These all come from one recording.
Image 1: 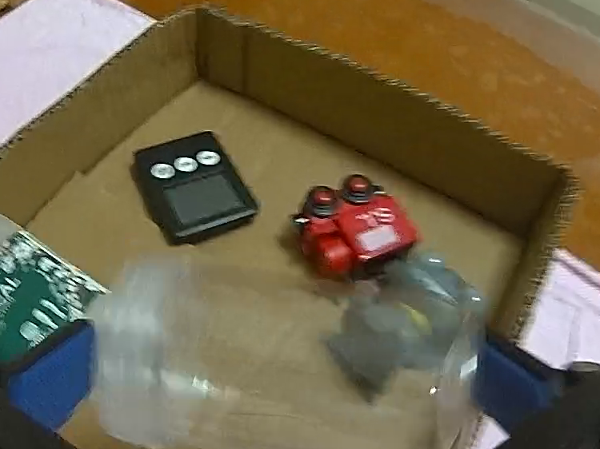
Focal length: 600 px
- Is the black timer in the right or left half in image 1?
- left
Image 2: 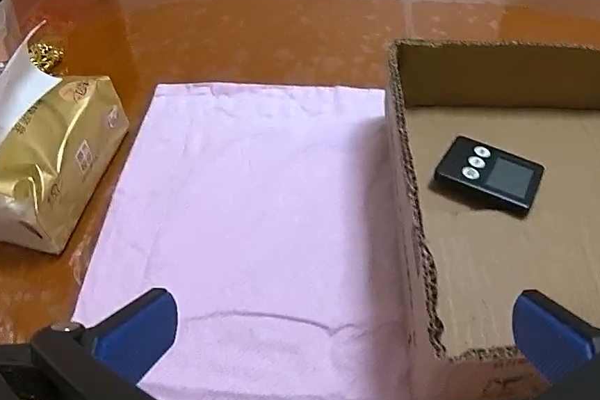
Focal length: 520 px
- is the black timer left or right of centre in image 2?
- right
